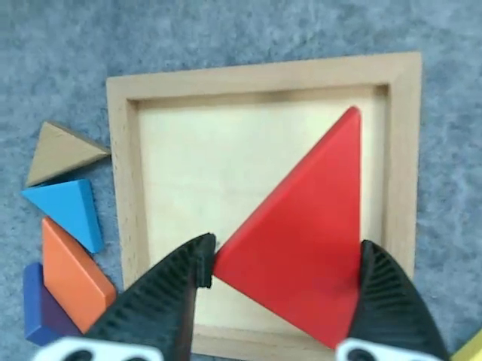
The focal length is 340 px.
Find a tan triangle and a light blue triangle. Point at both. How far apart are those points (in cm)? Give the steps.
Tan triangle: at (60, 151), depth: about 15.7 cm
Light blue triangle: at (68, 206), depth: about 16.0 cm
Offset in the image plane: about 2.6 cm
Depth offset = 16.0 - 15.7 = 0.3 cm
Total distance = sqrt(offset in the image plane^2 + depth offset^2) = sqrt(2.6^2 + 0.3^2) = 2.6 cm
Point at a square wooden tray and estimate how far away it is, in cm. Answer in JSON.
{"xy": [263, 71], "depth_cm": 12.7}
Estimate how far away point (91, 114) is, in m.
0.160
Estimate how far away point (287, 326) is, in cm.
14.6
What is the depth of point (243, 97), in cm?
13.5
